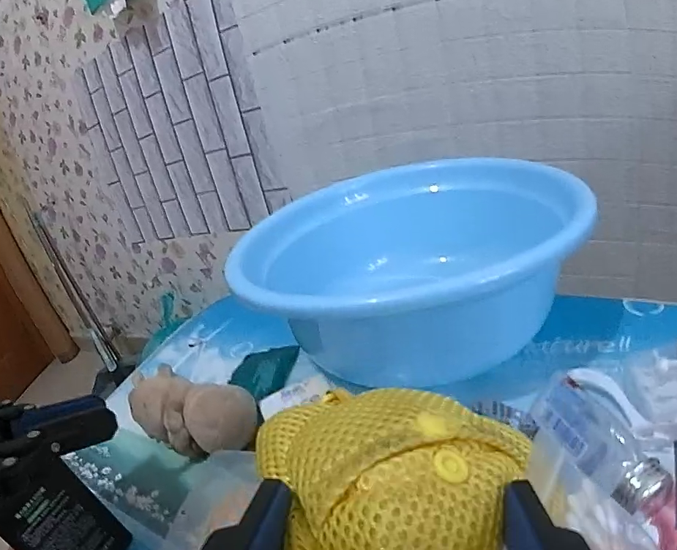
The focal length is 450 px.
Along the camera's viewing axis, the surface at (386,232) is 418mm out.
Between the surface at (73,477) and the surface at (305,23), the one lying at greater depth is the surface at (305,23).
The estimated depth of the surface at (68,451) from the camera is 187mm.
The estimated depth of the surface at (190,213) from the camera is 1157mm.
